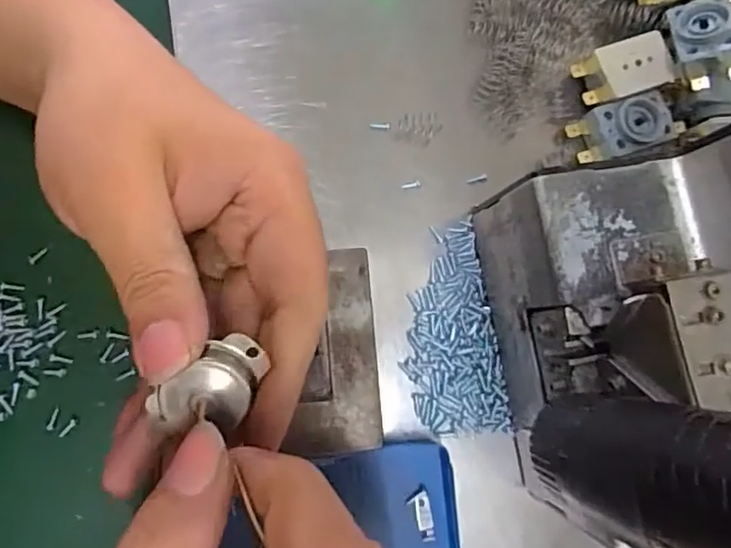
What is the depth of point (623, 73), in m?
0.282
